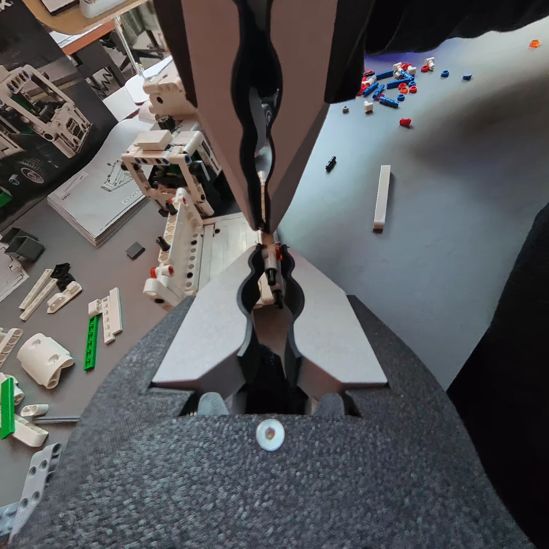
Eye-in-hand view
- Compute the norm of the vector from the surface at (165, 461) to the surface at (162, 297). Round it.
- Around 9 centimetres, point to point.
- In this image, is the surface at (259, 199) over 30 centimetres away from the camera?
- Nope
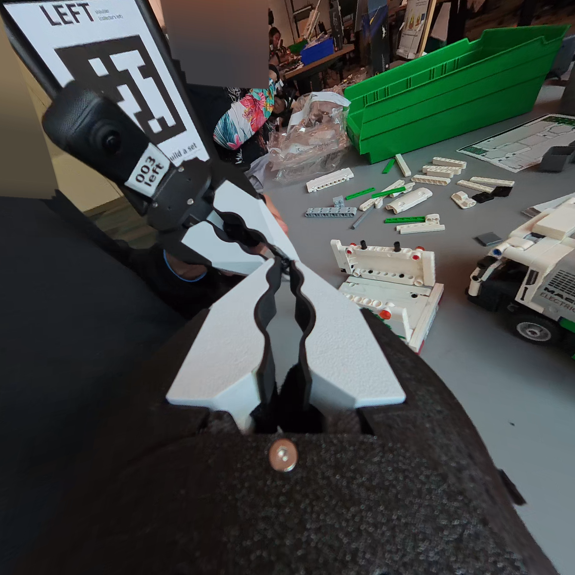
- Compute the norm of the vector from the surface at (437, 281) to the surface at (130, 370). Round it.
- Around 31 centimetres, point to point.
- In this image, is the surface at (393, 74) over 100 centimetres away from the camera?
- Nope
